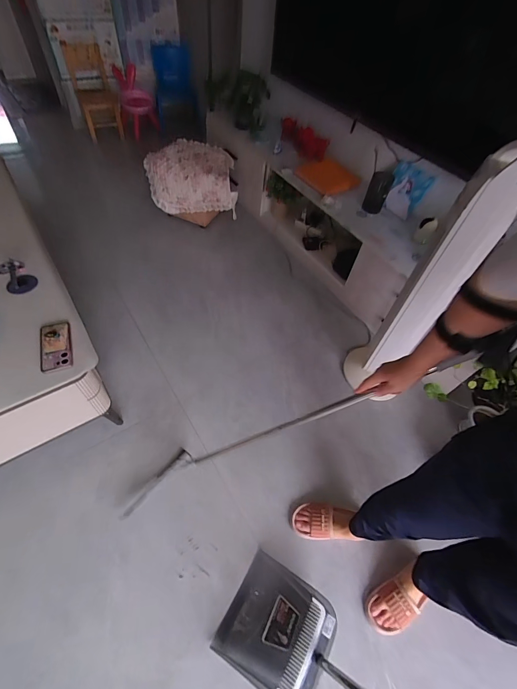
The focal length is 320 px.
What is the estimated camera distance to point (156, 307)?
1.51 m

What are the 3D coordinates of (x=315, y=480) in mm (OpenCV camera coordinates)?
(220, 523, 1214)

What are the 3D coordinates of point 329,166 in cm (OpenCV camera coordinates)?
(35.0, -88.0, 156.5)

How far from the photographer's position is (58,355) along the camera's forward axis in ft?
2.81

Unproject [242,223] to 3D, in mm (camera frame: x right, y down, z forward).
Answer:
(-94, -704, 1840)

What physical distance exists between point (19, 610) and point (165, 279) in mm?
1327

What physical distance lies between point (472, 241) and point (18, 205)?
1.59 meters

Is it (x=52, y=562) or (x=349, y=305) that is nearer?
(x=52, y=562)

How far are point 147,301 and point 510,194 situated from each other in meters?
1.37

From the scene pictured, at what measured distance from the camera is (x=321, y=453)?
4.260 feet

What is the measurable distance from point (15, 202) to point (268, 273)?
44.62 inches

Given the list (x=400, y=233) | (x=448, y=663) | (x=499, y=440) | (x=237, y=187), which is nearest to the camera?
(x=499, y=440)

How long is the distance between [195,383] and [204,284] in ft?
1.90

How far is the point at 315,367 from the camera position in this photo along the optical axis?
1.47 meters

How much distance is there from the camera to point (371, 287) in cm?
141.7

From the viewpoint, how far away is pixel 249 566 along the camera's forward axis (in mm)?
1002

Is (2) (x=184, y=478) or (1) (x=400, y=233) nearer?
(2) (x=184, y=478)

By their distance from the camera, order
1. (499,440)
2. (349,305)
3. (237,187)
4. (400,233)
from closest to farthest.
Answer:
(499,440) → (400,233) → (349,305) → (237,187)

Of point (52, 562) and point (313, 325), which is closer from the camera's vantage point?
point (52, 562)

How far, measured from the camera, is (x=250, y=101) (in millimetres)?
1719

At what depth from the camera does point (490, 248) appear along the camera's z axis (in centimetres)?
84.0

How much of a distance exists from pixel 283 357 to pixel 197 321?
1.503 ft

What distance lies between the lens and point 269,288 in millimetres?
1716
